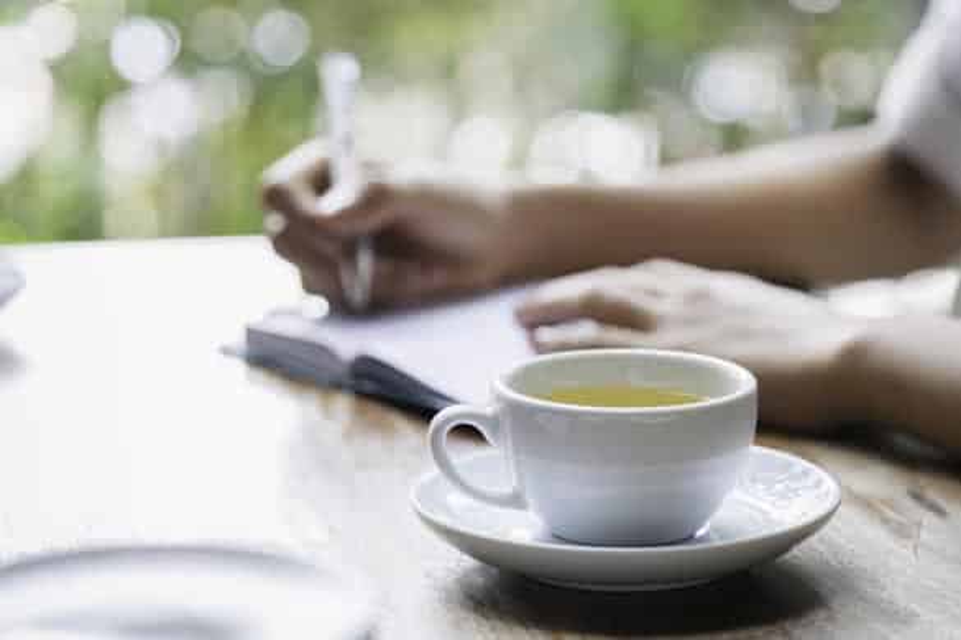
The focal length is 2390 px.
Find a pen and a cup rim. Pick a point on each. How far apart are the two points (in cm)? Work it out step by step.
Pen: at (345, 171), depth: about 134.6 cm
Cup rim: at (629, 411), depth: about 82.3 cm
Offset across the image: about 17.2 cm
Depth offset = 134.6 - 82.3 = 52.3 cm
Distance = sqrt(offset across the image^2 + depth offset^2) = sqrt(17.2^2 + 52.3^2) = 55.1 cm
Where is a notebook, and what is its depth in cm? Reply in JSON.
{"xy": [398, 350], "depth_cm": 114.4}
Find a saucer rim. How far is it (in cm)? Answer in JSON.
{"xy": [638, 550], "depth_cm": 79.9}
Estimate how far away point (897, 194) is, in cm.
142.9
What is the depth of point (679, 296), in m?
1.146
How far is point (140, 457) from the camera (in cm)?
101.4
